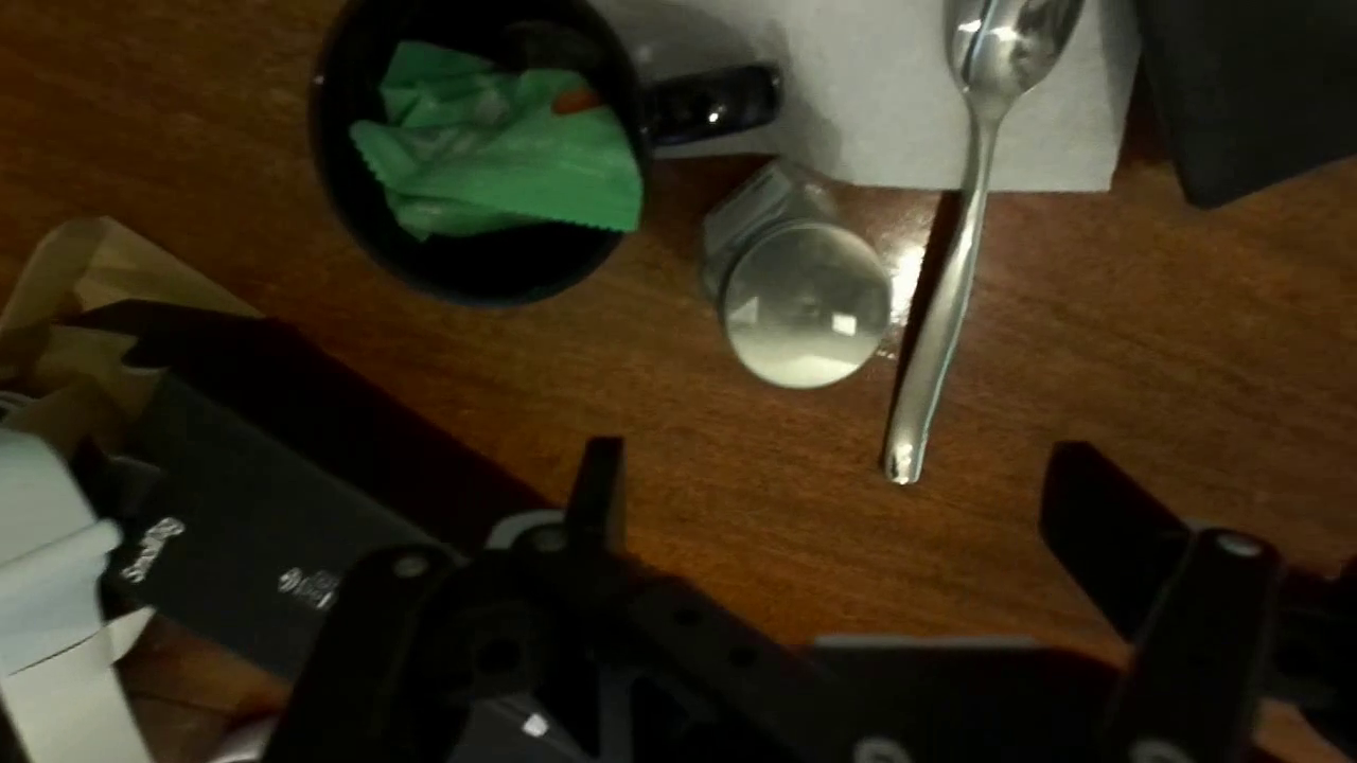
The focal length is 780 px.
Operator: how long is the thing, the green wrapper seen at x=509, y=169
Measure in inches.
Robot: 2.8 inches
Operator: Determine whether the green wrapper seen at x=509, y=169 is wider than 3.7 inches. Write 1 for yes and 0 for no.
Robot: 0
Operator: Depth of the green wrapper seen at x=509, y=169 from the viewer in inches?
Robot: 7.5 inches
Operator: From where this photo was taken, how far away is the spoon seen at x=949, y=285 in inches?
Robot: 11.5 inches
